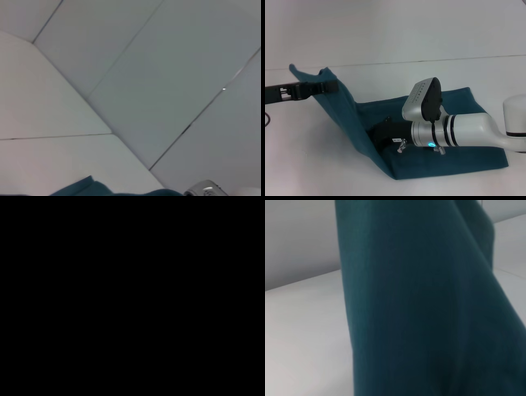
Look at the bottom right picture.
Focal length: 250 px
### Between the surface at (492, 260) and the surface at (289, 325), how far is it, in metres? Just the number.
0.430

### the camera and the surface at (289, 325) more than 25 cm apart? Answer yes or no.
yes

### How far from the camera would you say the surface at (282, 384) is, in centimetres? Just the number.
30.3

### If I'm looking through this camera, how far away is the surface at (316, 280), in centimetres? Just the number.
59.7

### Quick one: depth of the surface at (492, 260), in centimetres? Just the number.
54.7

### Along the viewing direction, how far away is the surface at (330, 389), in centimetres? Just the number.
28.4

